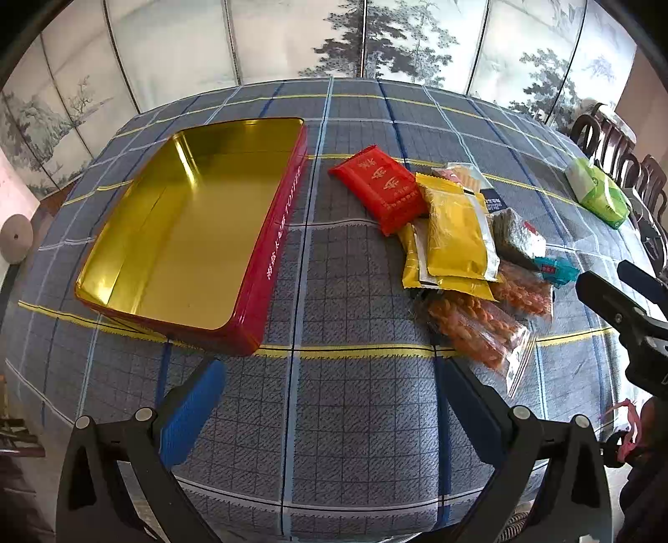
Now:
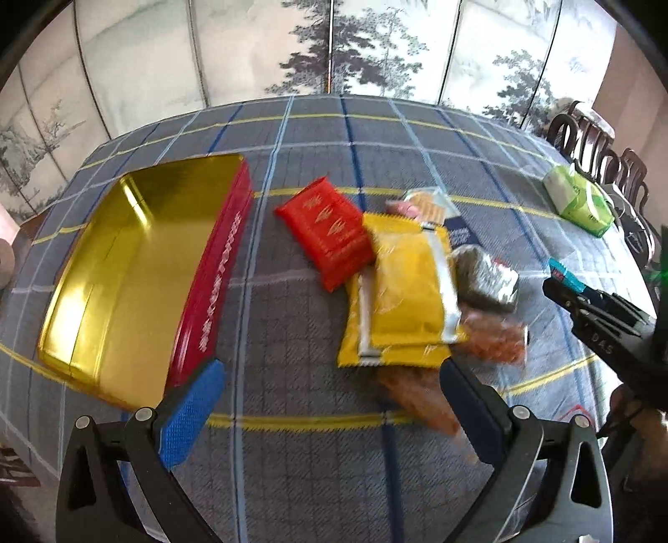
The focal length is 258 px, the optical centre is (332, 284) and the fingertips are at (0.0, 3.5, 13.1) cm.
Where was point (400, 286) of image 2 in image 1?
[451, 230]
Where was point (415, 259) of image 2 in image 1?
[461, 212]
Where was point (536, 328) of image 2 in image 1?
[559, 292]
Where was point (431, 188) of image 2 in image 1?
[468, 163]
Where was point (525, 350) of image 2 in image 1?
[551, 306]
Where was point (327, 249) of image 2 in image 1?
[384, 200]
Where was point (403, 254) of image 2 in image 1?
[451, 207]
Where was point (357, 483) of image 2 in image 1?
[412, 410]
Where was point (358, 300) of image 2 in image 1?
[413, 242]
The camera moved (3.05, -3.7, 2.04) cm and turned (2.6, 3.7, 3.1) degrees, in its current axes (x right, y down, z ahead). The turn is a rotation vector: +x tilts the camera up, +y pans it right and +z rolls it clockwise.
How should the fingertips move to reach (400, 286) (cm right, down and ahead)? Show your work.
Same point in image 1: (451, 230)
Lens distortion: too large to triangulate
Depth ≈ 15.7 cm
Right of the camera = (x - centre x) · depth / focal length = (400 - 332) · 15.7 / 258 = 4.1 cm
Down from the camera = (y - centre y) · depth / focal length = (286 - 284) · 15.7 / 258 = 0.1 cm
From the fingertips = (right, down, depth) - fingertips = (4.1, 0.1, 15.7) - (0.0, 3.5, 13.1) = (4.1, -3.4, 2.6) cm
Would closing now pinch that exact spot? no
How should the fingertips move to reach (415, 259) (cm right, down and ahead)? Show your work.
Same point in image 1: (461, 212)
Lens distortion: too large to triangulate
Depth ≈ 17.0 cm
Right of the camera ≈ 5.7 cm
Down from the camera ≈ -1.7 cm
From the fingertips = (right, down, depth) - fingertips = (5.7, -1.7, 17.0) - (0.0, 3.5, 13.1) = (5.7, -5.2, 3.9) cm
Would closing now pinch that exact spot? no
